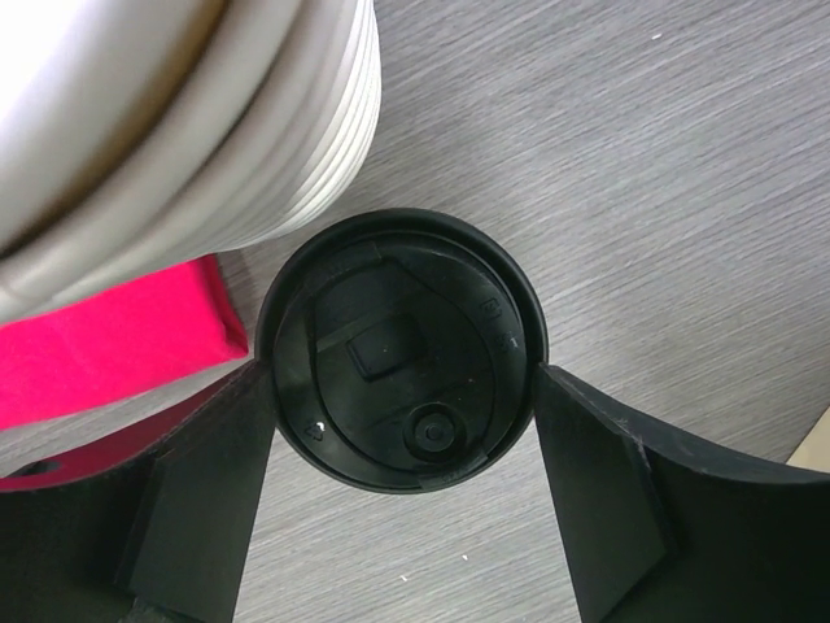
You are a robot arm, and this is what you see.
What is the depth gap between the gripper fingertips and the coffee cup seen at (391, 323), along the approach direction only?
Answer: approx. 0.9 centimeters
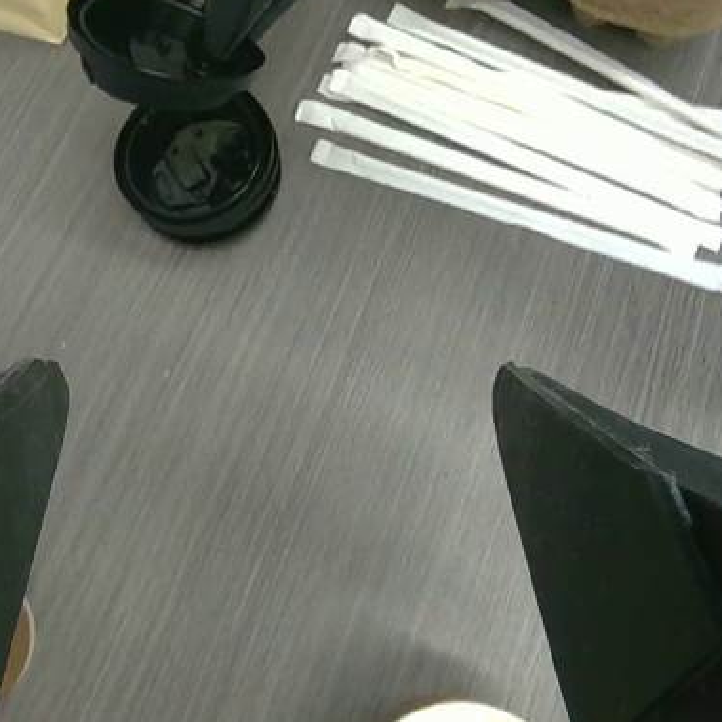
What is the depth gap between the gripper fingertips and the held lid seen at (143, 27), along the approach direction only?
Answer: approx. 24.8 centimeters
